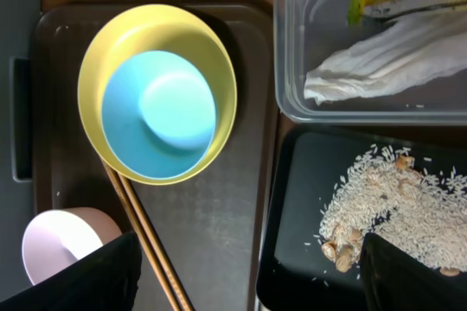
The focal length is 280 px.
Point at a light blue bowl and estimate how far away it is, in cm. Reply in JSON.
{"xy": [158, 104], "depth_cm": 30.9}
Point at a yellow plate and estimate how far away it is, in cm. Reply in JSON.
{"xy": [152, 27], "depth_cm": 29.4}
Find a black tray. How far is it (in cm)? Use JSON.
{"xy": [322, 149], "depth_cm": 27.9}
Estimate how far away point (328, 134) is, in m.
0.275
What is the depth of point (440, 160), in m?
0.254
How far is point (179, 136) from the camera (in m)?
0.309
